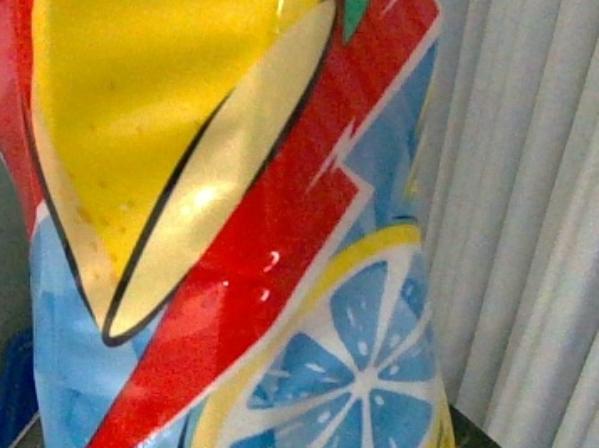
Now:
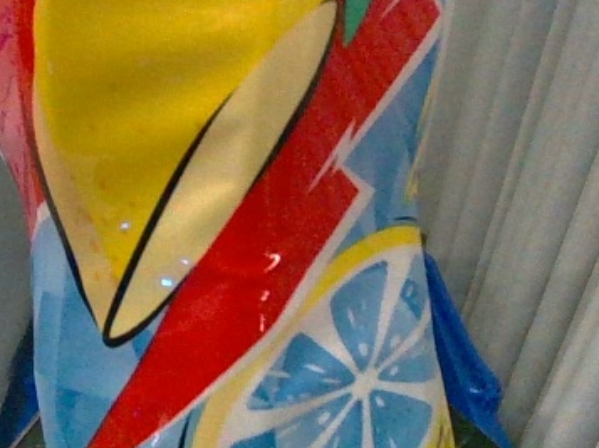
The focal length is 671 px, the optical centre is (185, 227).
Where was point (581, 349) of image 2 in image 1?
[504, 420]
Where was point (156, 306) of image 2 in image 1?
moved
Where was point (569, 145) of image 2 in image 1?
[475, 224]
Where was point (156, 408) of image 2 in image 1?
moved
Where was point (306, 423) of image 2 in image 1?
moved
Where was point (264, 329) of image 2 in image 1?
moved
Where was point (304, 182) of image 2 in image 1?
moved
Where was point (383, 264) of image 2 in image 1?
moved
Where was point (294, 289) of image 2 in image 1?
moved
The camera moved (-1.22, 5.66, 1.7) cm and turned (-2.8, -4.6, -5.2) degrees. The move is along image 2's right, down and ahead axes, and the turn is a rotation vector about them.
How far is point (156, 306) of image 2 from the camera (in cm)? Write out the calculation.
Match in image 1: it moved, so can't triangulate
Depth by eye ≈ 6.4 cm
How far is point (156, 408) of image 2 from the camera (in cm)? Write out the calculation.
Match in image 1: it moved, so can't triangulate
Depth by eye ≈ 6.4 cm
